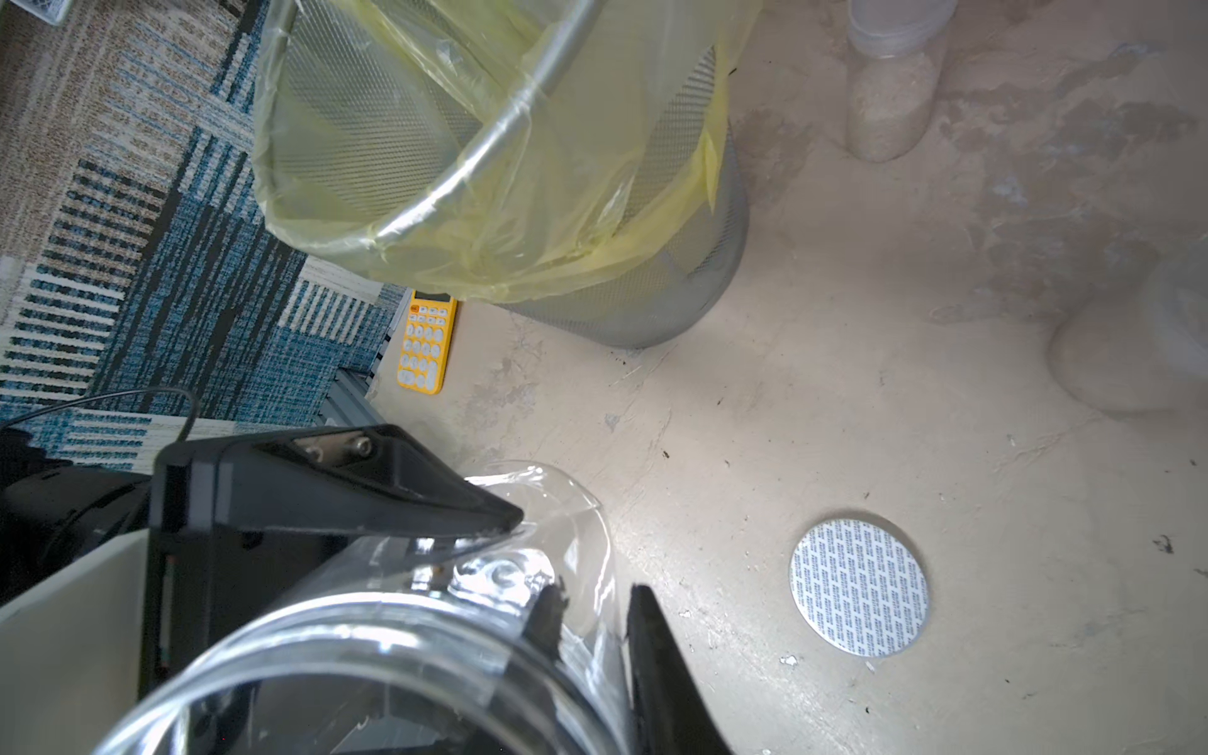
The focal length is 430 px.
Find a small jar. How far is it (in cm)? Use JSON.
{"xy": [890, 103], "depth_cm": 28.8}
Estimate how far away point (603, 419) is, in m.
0.425
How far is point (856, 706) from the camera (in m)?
0.291
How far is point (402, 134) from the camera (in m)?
0.311
